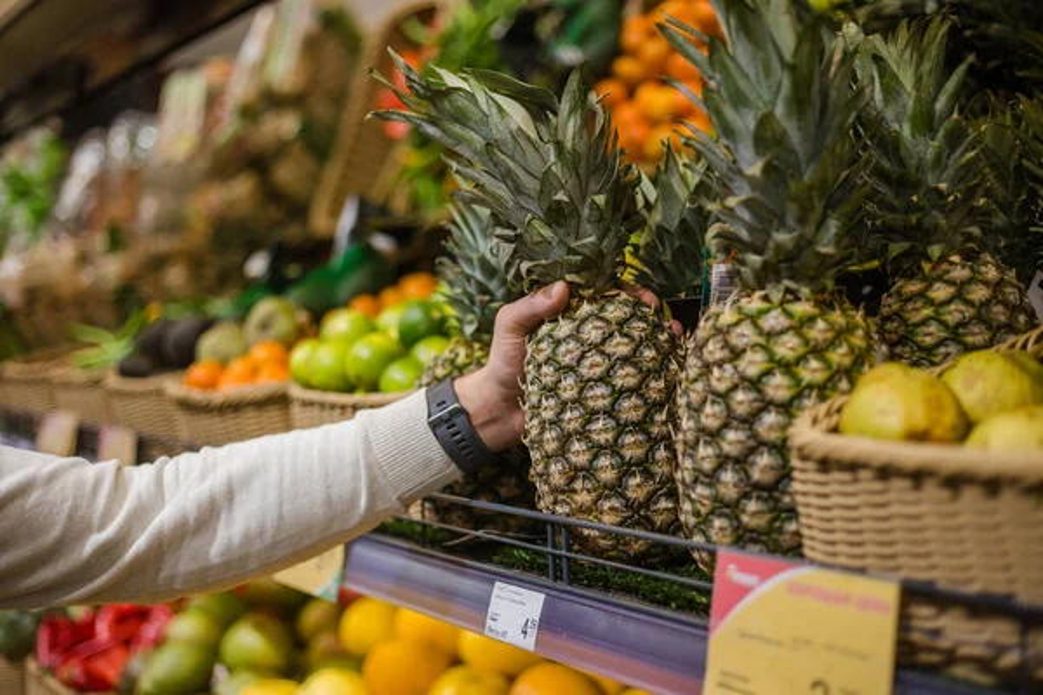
**Question:** Sanity check: how long is the wristwatch seen at (456, 430) really in centimeters? Reply in plain English.
**Answer:** Measured along its longest side, the wristwatch seen at (456, 430) is about 6.8 cm.

**Question:** How far is the wristwatch seen at (456, 430) to the pineapple seen at (600, 322) in centimeters? Reply in plain English.
**Answer:** The estimated distance from the pineapple seen at (600, 322) to the wristwatch seen at (456, 430) is 13.9 cm.

**Question:** How long does the pineapple seen at (600, 322) measure from end to end in centimeters? Reply in plain English.
**Answer:** The length of the pineapple seen at (600, 322) is about 33.3 cm.

